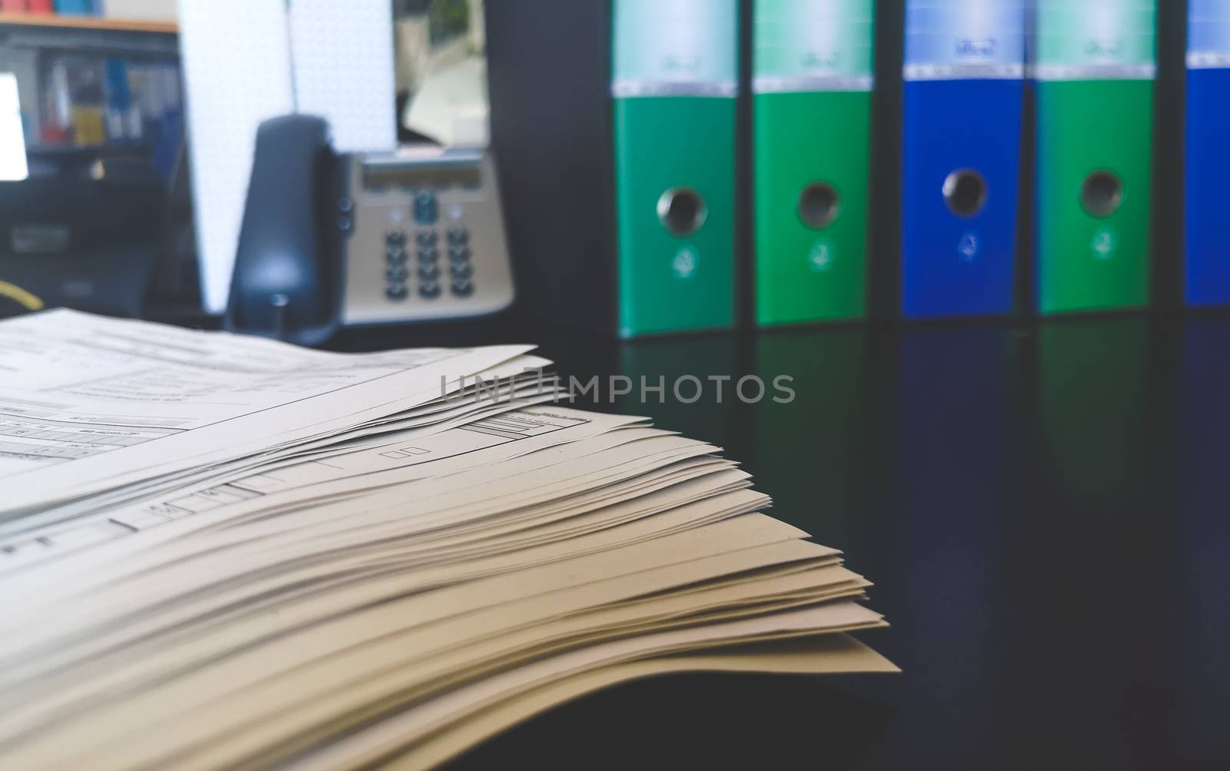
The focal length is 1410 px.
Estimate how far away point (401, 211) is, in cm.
91.9
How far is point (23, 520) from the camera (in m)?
0.46
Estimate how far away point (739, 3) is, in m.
0.83
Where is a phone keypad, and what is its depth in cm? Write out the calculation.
Location: (428, 262)
Opposite edges: (385, 264), (471, 260)
Apparent span = √((471 − 385)² + (264 − 260)²) = 86 px
True span ≈ 5.6 cm
Distance from the camera = focal length × true span ÷ apparent span = 1410 × 5.6 ÷ 86 = 91.8 cm
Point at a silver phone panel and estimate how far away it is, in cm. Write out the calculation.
Location: (424, 237)
Opposite edges: (412, 320), (437, 147)
Apparent span = √((437 − 412)² + (320 − 147)²) = 175 px
True span ≈ 11.3 cm
Distance from the camera = focal length × true span ÷ apparent span = 1410 × 11.3 ÷ 175 = 91.0 cm
